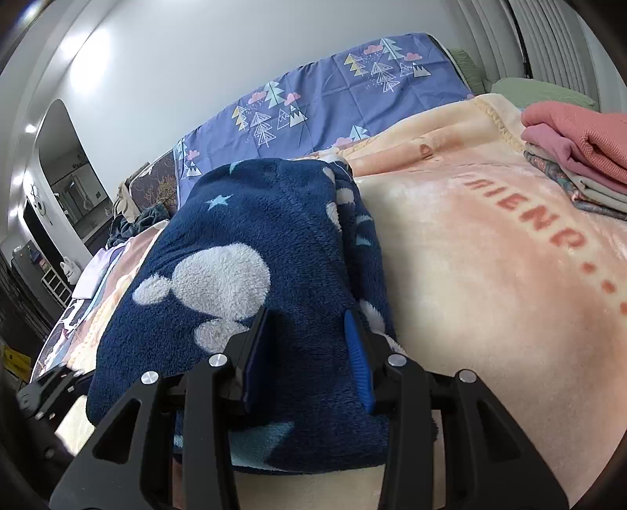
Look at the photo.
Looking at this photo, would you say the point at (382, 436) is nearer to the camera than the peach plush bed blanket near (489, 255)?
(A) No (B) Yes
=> B
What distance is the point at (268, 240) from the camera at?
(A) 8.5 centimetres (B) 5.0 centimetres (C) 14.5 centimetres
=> C
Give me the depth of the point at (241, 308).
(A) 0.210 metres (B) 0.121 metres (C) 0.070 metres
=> B
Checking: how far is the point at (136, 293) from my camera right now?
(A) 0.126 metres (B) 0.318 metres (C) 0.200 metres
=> A
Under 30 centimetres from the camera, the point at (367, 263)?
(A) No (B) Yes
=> B
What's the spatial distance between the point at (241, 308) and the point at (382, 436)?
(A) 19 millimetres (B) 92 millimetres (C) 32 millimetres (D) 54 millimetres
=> B
